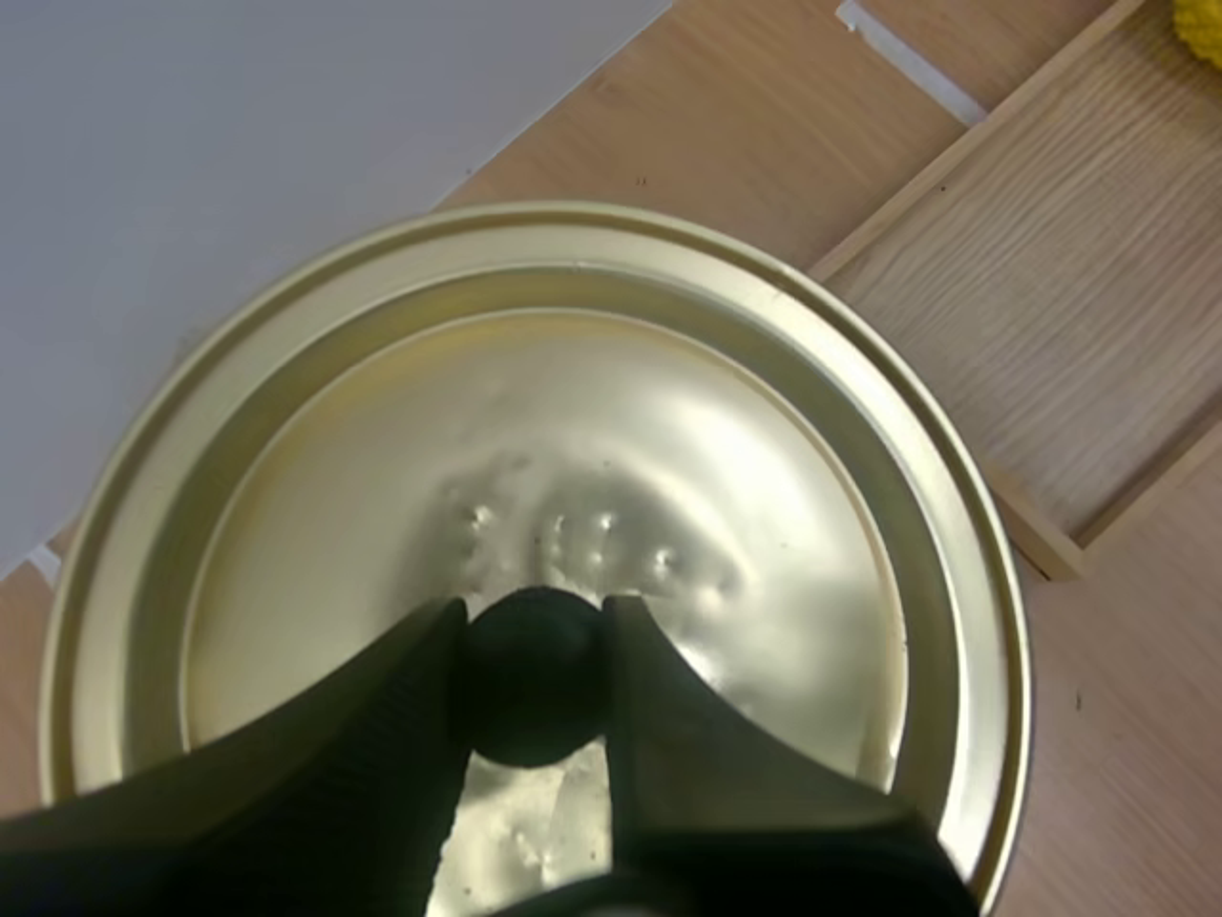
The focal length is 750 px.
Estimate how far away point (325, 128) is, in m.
0.360
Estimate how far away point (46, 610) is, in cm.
32.8
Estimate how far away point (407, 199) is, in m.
0.344
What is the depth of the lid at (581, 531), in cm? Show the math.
Actual size ≈ 16.4 cm
Opposite edges: (103, 478), (1014, 580)
Size in pixels = sqrt((1014 - 103)^2 + (580 - 478)^2) = 917 px
Distance from the camera = focal length * actual size / size in pixels = 750 * 16.4 / 917 = 13.4 cm
